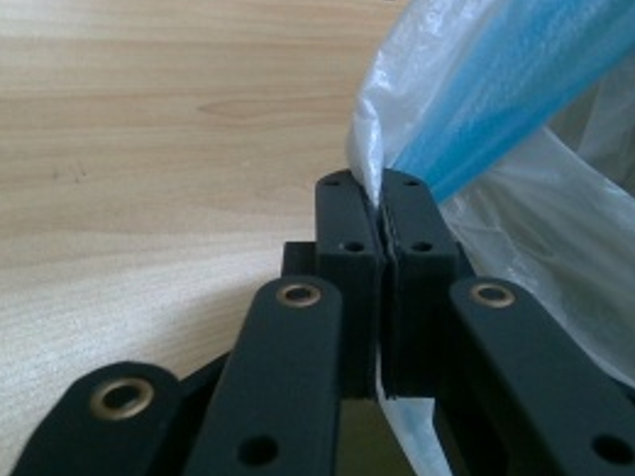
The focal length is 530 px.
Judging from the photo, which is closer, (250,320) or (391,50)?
(250,320)

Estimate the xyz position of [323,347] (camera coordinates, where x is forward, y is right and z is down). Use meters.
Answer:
(0.066, 0.001, 0.014)

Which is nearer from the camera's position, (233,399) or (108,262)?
(233,399)

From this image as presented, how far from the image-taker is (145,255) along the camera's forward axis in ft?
0.735

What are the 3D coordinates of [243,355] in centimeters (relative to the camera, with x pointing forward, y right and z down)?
(6.5, -0.9, 1.4)

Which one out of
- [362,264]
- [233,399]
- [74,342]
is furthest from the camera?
[74,342]

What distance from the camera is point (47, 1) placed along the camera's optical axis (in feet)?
0.859

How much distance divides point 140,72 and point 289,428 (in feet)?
0.836

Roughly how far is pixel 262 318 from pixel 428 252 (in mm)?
29

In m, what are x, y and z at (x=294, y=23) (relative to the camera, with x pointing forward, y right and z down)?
(0.360, -0.015, -0.147)

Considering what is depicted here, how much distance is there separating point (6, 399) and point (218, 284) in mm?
89

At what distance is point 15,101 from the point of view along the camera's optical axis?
227 mm

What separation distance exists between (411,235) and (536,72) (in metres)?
0.079

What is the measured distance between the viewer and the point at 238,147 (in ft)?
0.917

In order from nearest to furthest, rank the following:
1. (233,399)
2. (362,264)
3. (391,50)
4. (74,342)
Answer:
(233,399), (362,264), (391,50), (74,342)

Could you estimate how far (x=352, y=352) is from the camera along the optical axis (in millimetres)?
89

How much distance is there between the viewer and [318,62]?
13.89 inches

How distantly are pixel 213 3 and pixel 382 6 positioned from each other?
6.66 inches

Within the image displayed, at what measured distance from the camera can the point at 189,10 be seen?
31.1 cm

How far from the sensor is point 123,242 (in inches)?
8.73

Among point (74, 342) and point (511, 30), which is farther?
point (74, 342)

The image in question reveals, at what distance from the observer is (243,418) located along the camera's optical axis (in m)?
0.056
